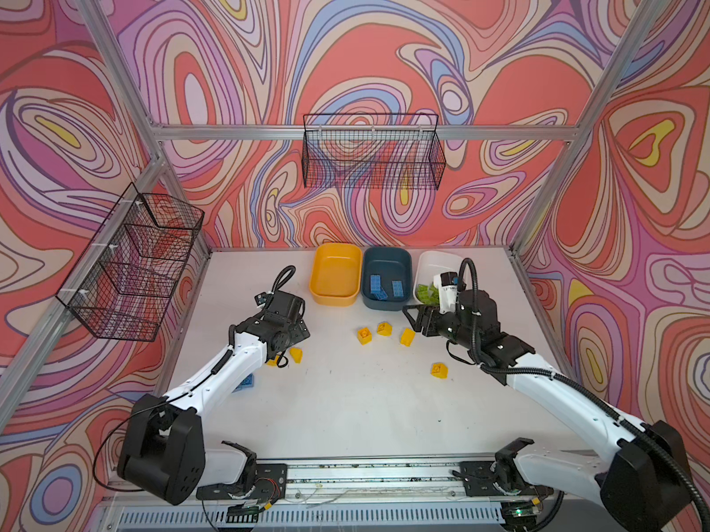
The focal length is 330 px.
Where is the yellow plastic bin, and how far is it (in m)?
(335, 281), 1.129 m
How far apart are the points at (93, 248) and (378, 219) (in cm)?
84.5
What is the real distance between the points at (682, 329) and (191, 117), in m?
1.27
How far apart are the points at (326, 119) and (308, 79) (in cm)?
10.9
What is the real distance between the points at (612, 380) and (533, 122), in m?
0.73
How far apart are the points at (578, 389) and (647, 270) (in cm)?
43.7
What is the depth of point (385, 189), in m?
1.11
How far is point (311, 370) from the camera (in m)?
0.93
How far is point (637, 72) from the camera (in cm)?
77.1
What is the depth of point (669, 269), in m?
0.68
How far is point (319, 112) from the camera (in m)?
0.92
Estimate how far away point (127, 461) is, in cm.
42.8
